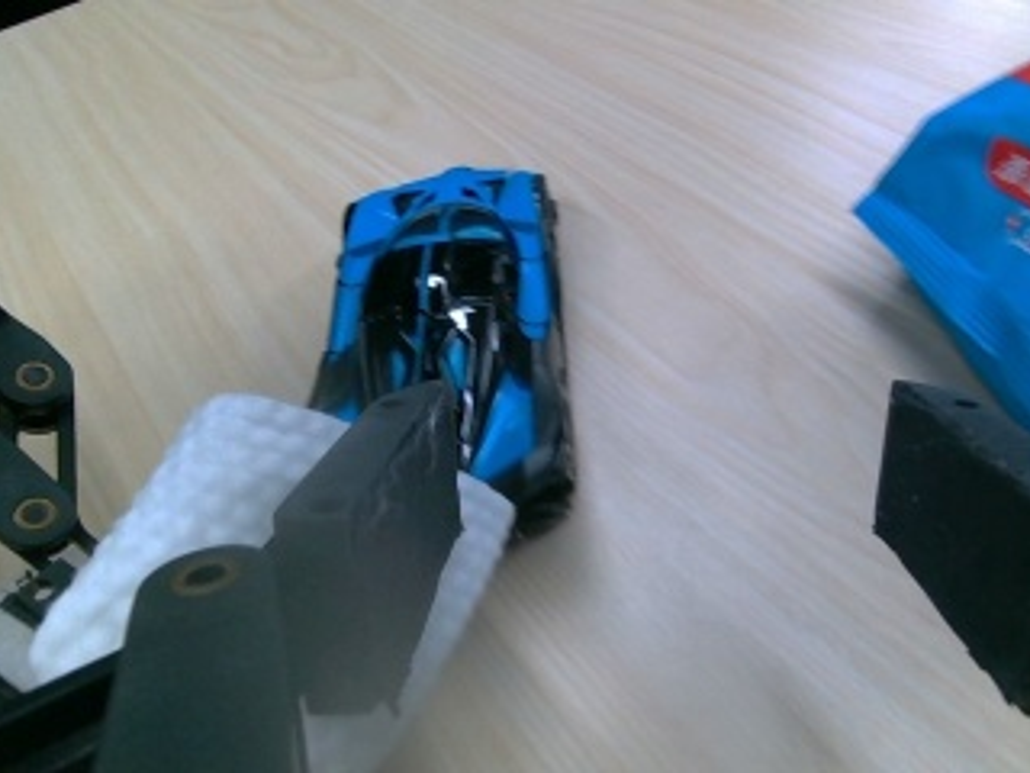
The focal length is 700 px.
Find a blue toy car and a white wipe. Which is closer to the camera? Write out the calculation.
Blue toy car: pixel (449, 281), depth ≈ 18.9 cm
White wipe: pixel (214, 465), depth ≈ 10.4 cm
Comparison: 10.4 < 18.9
Answer: white wipe
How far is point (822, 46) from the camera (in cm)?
30.3
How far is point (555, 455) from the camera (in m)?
0.154
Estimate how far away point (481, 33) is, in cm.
34.6
